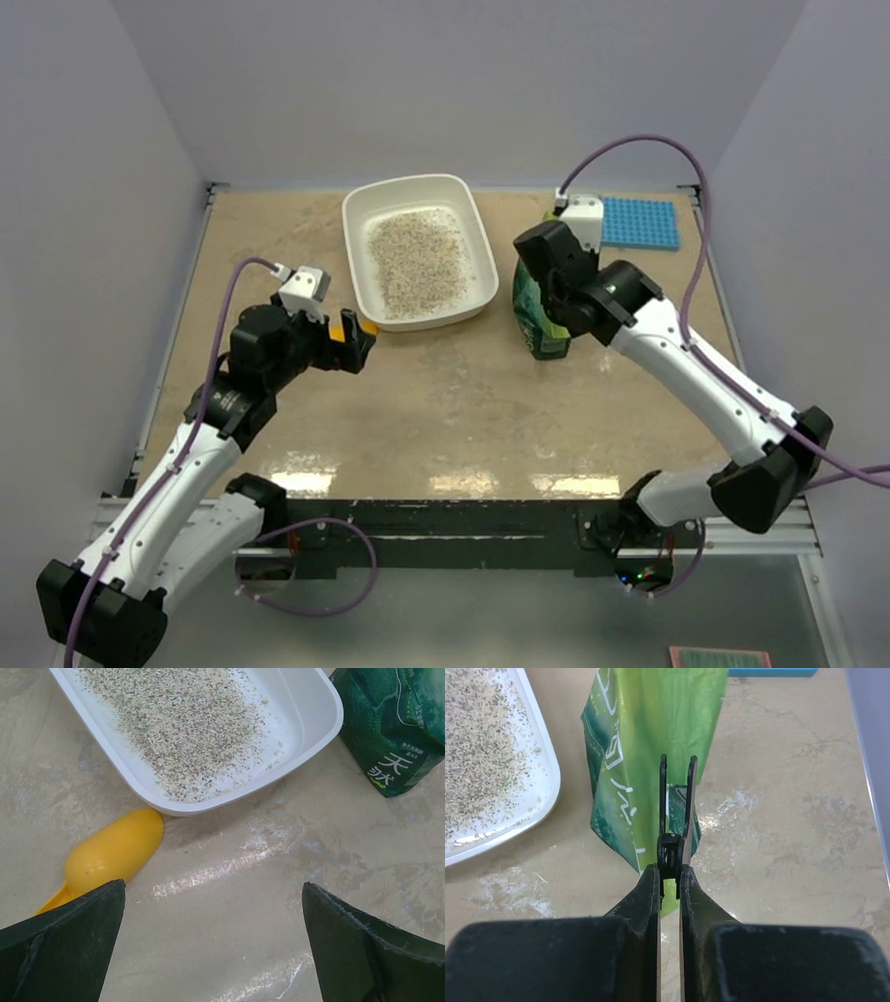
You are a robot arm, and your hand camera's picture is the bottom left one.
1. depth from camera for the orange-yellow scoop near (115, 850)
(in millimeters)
Its depth is about 292 millimeters.
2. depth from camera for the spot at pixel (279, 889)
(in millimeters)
Its depth is about 353 millimeters.
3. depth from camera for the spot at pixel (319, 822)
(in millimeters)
Its depth is about 392 millimeters.
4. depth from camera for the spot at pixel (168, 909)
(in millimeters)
Its depth is about 321 millimeters.
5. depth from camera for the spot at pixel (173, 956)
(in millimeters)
Its depth is about 307 millimeters.
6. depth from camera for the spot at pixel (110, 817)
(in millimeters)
Its depth is about 338 millimeters.
